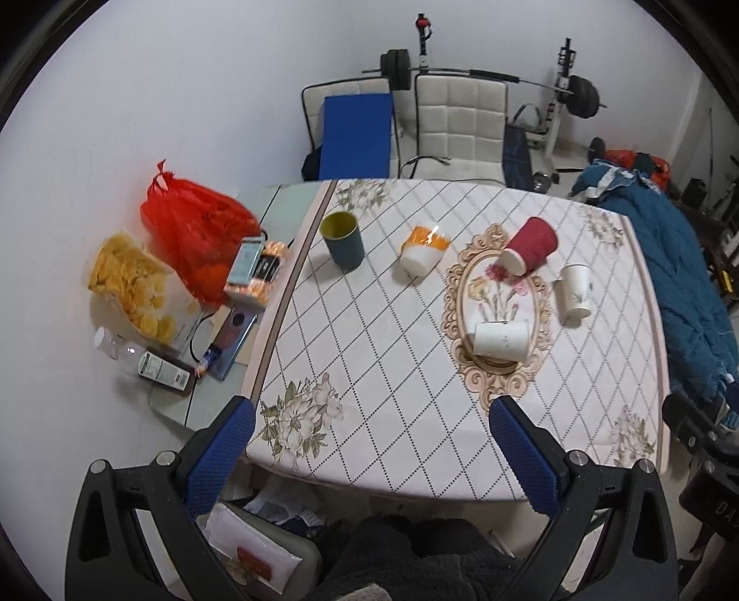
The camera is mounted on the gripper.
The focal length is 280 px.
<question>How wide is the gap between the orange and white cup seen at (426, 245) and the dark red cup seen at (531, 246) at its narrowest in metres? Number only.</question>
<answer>0.101</answer>
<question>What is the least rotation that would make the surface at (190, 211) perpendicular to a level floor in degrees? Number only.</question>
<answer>21</answer>
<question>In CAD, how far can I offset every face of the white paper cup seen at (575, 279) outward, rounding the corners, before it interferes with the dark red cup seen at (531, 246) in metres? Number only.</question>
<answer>0.037</answer>
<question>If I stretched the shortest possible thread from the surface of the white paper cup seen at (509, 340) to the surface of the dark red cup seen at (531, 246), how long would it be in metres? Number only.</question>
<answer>0.111</answer>
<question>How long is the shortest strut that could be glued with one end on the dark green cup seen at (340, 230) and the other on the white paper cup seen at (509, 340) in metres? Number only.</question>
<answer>0.252</answer>
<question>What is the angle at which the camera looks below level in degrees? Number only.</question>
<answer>60</answer>
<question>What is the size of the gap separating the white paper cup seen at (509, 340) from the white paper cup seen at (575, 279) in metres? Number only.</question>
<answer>0.118</answer>
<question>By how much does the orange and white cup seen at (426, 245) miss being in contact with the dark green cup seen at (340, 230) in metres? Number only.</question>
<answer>0.074</answer>
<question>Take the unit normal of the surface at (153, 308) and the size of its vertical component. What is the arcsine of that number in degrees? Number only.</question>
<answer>5</answer>
